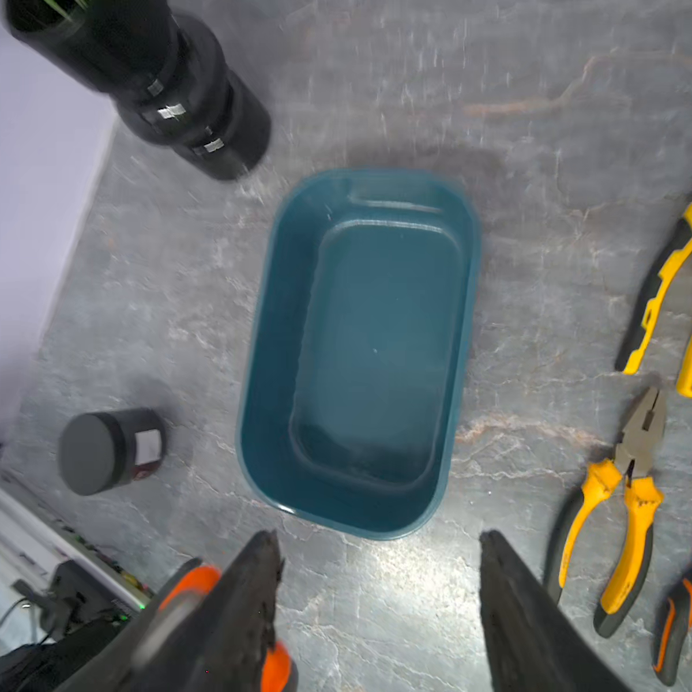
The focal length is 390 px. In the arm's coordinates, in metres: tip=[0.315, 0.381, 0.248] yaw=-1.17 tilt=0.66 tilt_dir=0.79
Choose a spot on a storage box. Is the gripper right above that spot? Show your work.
Storage box: pixel (263, 358)
Spot straight below the gripper: (447, 454)
Gap right in the picture ~ -0.146 m
Gap up in the picture ~ 0.063 m
Picture right, in the arm's axes = (cos(yaw), sin(yaw)) = (cos(-1.17), sin(-1.17)) = (0.390, -0.921)
Picture up, in the arm's axes = (-sin(yaw), cos(yaw)) = (0.921, 0.390)
Move = gap right * picture right + gap up * picture up = -0.146 * (0.390, -0.921) + 0.063 * (0.921, 0.390) = (0.001, 0.159) m
Goal = tip + move = (0.315, 0.381) + (0.001, 0.159) = (0.316, 0.540) m
Distance to move = sqrt(0.001**2 + 0.159**2) = 0.159 m
Lined up (within 0.02 m)? 0.159 >= 0.02, so no
